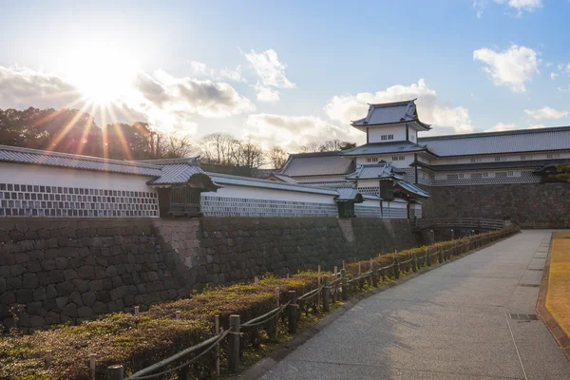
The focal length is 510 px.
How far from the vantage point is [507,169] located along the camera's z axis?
165ft

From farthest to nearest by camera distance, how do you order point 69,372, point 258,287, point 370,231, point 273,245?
point 370,231
point 273,245
point 258,287
point 69,372

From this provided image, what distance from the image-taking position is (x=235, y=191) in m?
18.8

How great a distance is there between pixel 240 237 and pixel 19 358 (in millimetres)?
13017

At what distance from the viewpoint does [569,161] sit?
158 ft

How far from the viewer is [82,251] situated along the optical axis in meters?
11.4

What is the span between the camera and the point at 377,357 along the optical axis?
302 inches

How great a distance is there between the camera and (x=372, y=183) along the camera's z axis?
36906 mm

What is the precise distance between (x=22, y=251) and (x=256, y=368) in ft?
19.1

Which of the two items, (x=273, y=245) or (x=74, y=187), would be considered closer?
(x=74, y=187)

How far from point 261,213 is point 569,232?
31.8 meters

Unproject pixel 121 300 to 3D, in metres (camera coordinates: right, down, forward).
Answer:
(-3.80, 2.57, 11.86)

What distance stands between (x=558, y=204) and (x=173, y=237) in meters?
44.5

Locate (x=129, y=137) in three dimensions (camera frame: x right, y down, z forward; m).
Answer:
(-13.99, -4.75, 46.03)

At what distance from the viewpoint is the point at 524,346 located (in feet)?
26.7

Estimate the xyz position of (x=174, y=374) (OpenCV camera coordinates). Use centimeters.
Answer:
(-137, 228, 631)

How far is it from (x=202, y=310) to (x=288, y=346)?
5.73 feet

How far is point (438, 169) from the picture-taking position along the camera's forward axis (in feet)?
173

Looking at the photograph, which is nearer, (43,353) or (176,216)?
(43,353)

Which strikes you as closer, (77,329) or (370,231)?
(77,329)

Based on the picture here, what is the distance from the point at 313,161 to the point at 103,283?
4459 cm

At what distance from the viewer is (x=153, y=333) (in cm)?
587

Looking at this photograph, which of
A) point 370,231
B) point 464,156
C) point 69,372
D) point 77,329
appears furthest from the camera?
point 464,156
